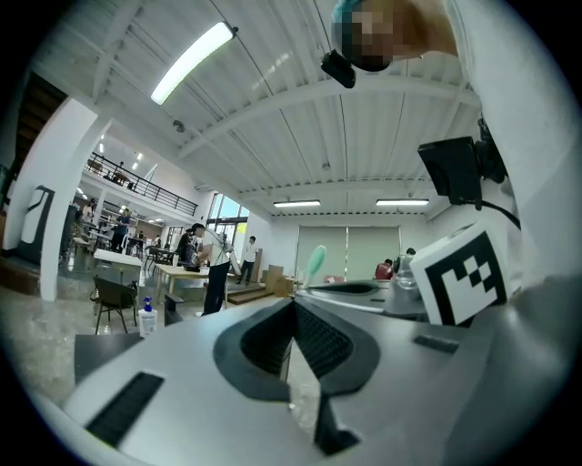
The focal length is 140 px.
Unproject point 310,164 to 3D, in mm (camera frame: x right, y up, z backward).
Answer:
(324, 1189, -2218)

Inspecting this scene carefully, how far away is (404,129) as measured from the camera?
120.6 centimetres

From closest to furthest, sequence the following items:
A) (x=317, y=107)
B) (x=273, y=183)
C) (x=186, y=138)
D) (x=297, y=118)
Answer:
1. (x=317, y=107)
2. (x=297, y=118)
3. (x=186, y=138)
4. (x=273, y=183)

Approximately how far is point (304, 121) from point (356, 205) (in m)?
2.753

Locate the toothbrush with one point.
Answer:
[316,263]

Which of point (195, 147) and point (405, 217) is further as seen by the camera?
point (405, 217)

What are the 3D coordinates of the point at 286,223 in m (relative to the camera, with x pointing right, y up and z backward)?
(-0.168, 0.327, -4.700)

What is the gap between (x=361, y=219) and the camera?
157.01 inches

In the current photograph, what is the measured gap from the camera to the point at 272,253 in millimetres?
4646

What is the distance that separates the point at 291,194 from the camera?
303.8 cm

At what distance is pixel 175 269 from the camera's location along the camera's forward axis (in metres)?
1.747

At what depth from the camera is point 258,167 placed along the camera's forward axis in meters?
2.390

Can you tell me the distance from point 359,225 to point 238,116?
399.7 centimetres

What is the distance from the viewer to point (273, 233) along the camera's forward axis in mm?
4768

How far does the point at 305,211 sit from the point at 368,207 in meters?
1.933

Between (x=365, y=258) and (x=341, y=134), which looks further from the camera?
(x=365, y=258)

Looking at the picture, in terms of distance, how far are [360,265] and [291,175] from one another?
3.208 metres

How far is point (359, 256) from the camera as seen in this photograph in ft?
12.748
